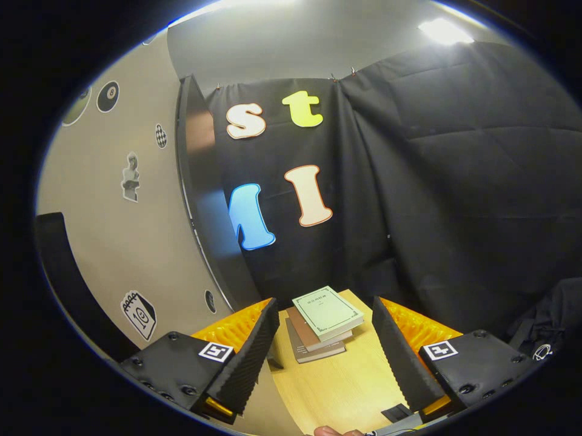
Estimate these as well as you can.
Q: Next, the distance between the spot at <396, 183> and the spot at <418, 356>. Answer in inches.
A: about 32.5 inches
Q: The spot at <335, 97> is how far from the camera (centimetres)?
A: about 84.6 centimetres
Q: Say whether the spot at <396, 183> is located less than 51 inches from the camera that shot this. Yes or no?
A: yes
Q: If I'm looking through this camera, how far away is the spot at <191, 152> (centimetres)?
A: about 32.5 centimetres
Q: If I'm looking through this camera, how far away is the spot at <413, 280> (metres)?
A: about 0.720 metres
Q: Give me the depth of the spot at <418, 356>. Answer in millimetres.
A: about 53 millimetres
